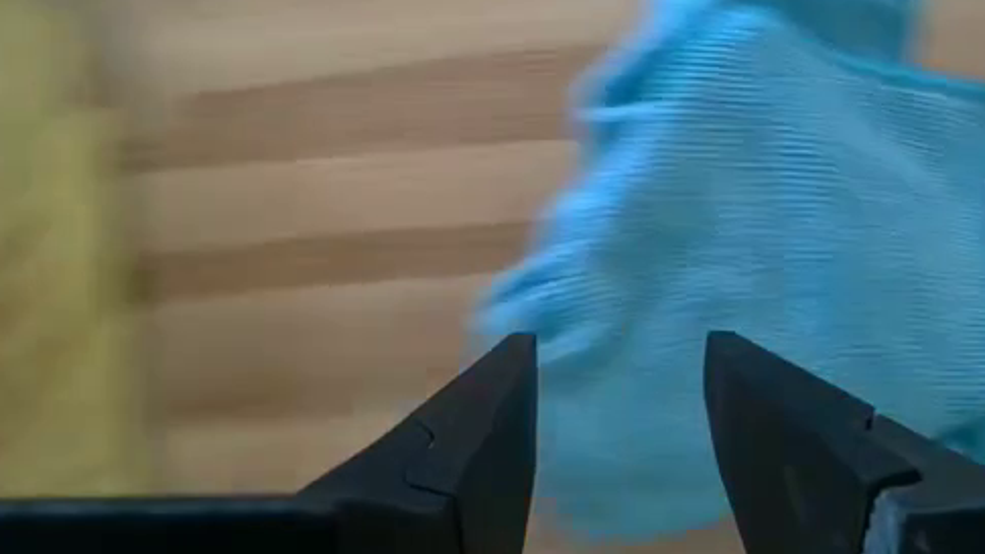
Q1. If the goal is to get the teal towel at column 774, row 212 farther from the photo's vertical midline, should I tap its right or left side?
A) left
B) right
A1. A) left

Q2. Measuring sideways from the teal towel at column 774, row 212, which edge of the frame, right or left, could a ruler reach in the shortest distance?
A) right
B) left
A2. A) right

